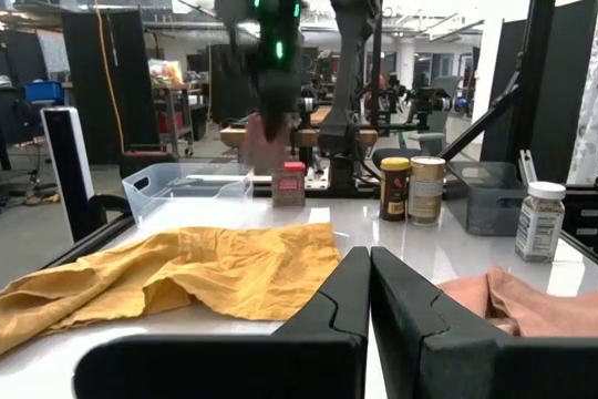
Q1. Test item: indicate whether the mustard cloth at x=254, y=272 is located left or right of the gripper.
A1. Left

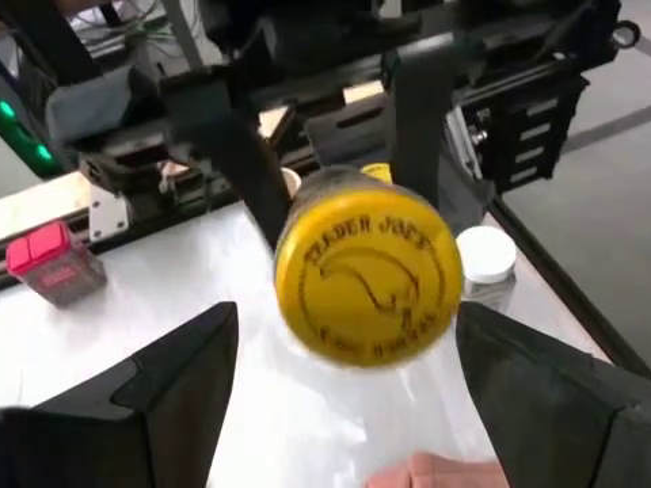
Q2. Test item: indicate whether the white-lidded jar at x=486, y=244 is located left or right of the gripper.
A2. Right

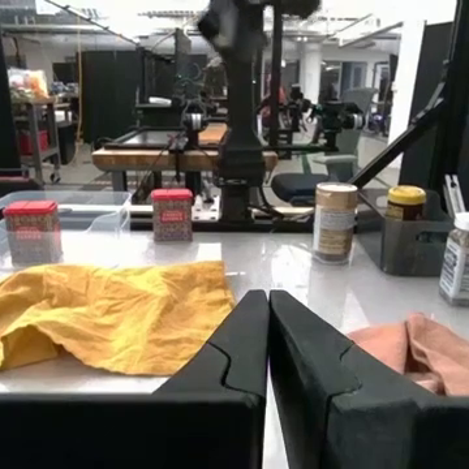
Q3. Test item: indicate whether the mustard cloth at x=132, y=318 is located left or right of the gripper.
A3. Left

